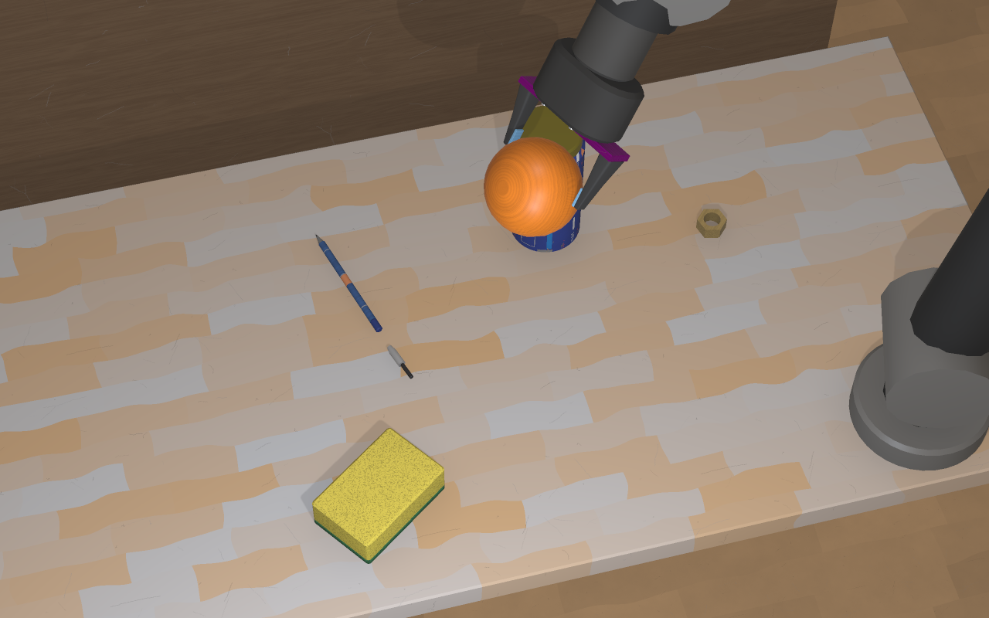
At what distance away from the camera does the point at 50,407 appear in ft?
6.62

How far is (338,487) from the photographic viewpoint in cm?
193.0

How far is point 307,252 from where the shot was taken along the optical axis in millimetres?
2119

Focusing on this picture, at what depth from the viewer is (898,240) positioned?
213.2 centimetres

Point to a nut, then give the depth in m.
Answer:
(714, 217), 2.139 m

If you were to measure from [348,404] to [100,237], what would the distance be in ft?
1.04

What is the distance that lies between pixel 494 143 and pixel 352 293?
0.769 ft

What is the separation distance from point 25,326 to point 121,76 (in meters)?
0.32

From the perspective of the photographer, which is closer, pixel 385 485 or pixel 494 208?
pixel 494 208

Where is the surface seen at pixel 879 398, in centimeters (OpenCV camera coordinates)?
(35.5, 8.2, 198.9)

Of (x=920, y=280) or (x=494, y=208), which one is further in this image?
(x=920, y=280)

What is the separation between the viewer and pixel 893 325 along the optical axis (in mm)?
1916

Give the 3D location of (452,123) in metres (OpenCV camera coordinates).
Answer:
(-0.043, -0.190, 2.211)

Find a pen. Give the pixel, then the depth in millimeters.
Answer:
[349,284], 2089 millimeters

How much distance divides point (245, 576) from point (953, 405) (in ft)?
2.12

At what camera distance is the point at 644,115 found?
2.22 m

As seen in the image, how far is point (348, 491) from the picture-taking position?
1928 mm

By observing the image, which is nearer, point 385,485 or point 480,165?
point 385,485

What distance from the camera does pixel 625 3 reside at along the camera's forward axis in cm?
164.7
